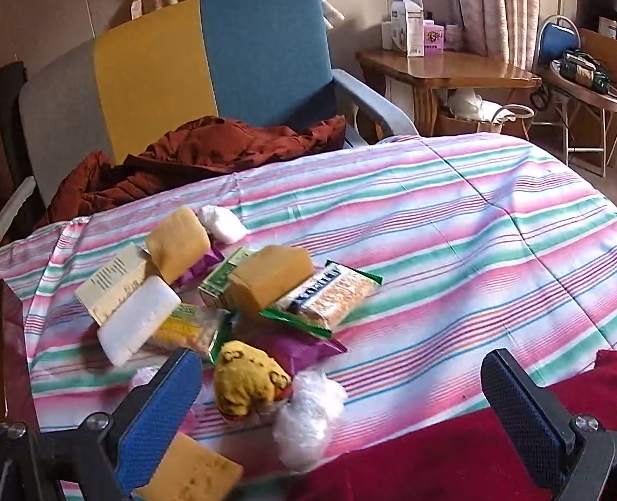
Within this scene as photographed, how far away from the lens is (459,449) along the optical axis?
13.6 centimetres

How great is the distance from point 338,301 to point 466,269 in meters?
0.15

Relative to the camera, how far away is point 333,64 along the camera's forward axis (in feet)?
3.96

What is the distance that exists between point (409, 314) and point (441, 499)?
0.20 m

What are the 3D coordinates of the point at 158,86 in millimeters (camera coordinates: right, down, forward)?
(-477, -505, 876)

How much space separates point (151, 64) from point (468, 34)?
1267 mm

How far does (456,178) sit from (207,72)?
2.661ft

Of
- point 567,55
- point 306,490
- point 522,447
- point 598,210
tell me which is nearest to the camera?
point 522,447

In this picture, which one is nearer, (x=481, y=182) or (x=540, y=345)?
(x=540, y=345)

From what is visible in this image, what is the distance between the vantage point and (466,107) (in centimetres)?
93.0

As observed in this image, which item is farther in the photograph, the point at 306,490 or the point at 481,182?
the point at 481,182

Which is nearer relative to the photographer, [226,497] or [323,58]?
[226,497]

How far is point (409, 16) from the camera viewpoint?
0.94 meters

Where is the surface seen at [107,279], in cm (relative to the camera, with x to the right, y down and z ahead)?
(-22.3, 3.1, 32.3)

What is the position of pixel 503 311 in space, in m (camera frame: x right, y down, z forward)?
(0.190, 0.061, 0.286)

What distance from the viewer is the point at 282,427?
20.5cm

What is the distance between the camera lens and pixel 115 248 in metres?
0.45

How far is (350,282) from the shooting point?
0.32 m

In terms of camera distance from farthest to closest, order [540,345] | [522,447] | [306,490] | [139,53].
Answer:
[139,53]
[540,345]
[306,490]
[522,447]

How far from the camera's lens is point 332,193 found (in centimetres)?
46.8

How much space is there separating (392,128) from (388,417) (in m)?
0.60

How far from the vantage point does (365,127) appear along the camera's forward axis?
1.37 metres

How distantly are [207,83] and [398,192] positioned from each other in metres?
0.76
